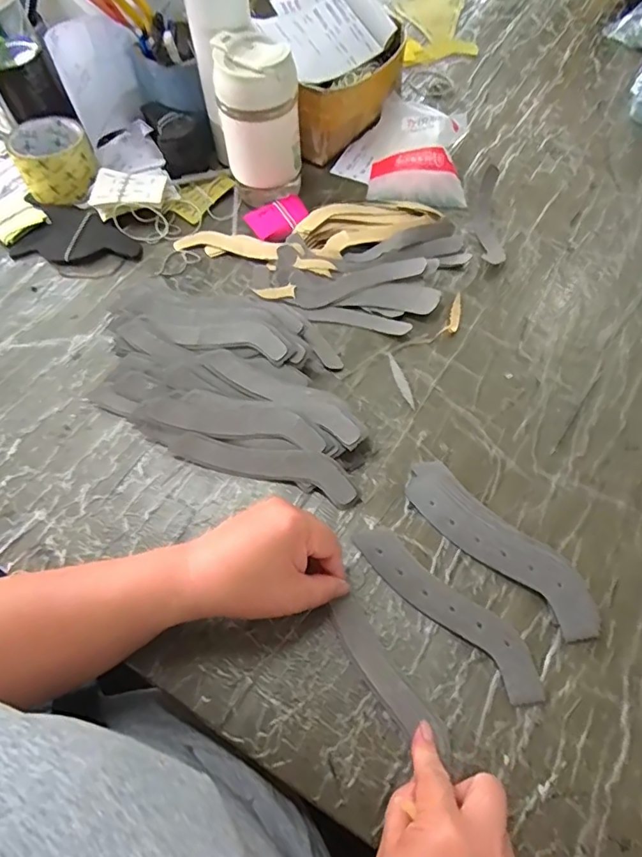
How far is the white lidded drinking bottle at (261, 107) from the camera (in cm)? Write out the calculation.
Edge pixels: (248, 28), (270, 200)
Actual span ≈ 19.0 cm
Span in pixels = √((270 − 248)² + (200 − 28)²) = 173 px
Focal length ≈ 500 px
Depth = focal length × actual span / span in pixels = 500 × 19.0 / 173 = 54.9 cm
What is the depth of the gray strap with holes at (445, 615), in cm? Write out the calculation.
Edge pixels: (370, 529), (544, 698)
Actual span ≈ 18.6 cm
Span in pixels = √((544 − 370)² + (698 − 529)²) = 243 px
Depth = focal length × actual span / span in pixels = 500 × 18.6 / 243 = 38.3 cm
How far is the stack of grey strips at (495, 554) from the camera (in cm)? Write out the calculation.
Edge pixels: (412, 468), (600, 630)
Actual span ≈ 19.9 cm
Span in pixels = √((600 − 412)² + (630 − 468)²) = 248 px
Depth = focal length × actual span / span in pixels = 500 × 19.9 / 248 = 40.1 cm
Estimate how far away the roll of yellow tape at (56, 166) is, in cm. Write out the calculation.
Edge pixels: (34, 119), (76, 204)
Actual span ≈ 11.7 cm
Span in pixels = √((76 − 34)² + (204 − 119)²) = 95 px
Depth = focal length × actual span / span in pixels = 500 × 11.7 / 95 = 61.6 cm
